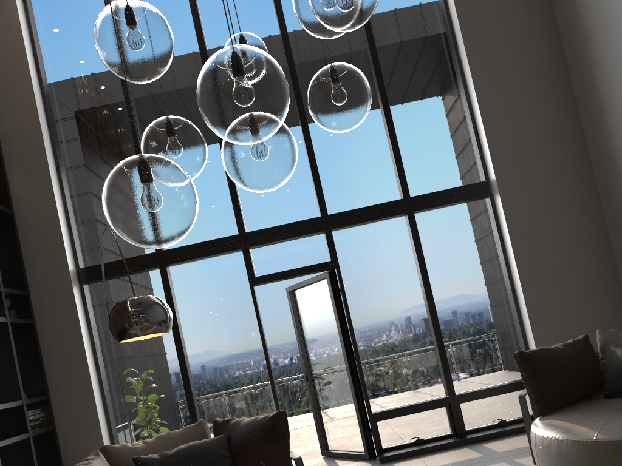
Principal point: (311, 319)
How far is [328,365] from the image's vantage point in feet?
18.9

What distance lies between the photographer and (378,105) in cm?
555

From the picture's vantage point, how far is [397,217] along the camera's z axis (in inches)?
217

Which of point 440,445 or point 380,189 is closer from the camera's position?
point 440,445

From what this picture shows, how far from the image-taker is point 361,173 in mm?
5513

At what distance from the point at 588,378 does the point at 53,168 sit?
5.25 meters

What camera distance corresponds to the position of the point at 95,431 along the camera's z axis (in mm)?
5134

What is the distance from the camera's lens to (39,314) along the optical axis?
5.18m

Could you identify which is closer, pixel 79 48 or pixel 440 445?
pixel 440 445

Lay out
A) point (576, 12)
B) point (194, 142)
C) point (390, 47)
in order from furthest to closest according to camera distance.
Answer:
point (390, 47)
point (576, 12)
point (194, 142)

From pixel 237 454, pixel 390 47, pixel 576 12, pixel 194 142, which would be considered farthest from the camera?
pixel 390 47

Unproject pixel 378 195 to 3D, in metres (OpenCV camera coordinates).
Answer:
(0.70, -1.28, 5.50)

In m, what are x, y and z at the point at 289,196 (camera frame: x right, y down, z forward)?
(-0.22, -1.28, 5.51)

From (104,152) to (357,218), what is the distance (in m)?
2.72

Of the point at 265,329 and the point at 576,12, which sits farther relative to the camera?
the point at 265,329

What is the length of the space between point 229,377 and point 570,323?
3.41 metres

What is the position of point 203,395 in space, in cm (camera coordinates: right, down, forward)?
(-110, 77, 541)

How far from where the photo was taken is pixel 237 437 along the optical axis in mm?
3666

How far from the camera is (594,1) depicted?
15.4 ft

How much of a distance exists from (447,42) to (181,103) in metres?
2.86

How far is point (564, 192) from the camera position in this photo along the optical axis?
5.23m

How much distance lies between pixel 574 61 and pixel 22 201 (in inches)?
219

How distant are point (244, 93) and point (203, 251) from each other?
13.8 ft
